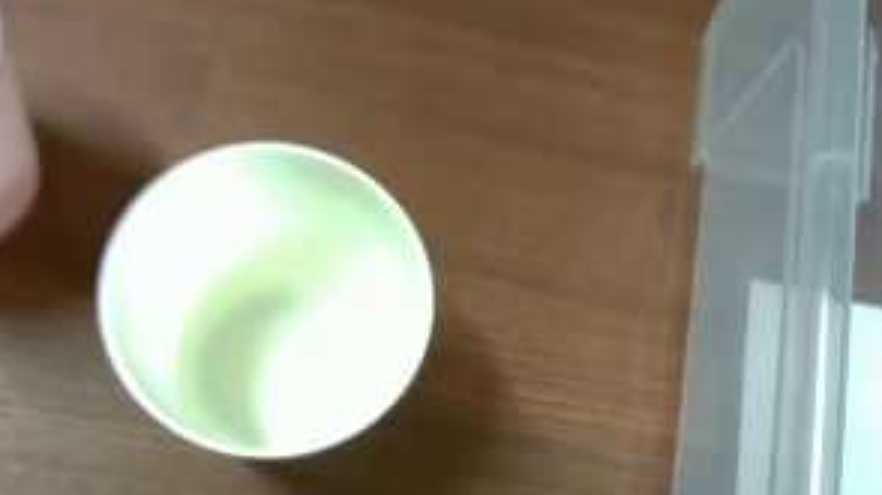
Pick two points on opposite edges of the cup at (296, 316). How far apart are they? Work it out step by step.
Physical span ≈ 7.6 cm
Edge pixels: (117, 226), (412, 374)
Span in pixels = sqrt((412 - 117)^2 + (374 - 226)^2) = 330 px
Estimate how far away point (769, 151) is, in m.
0.261
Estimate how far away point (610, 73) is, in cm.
36.5
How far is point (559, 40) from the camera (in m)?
0.362
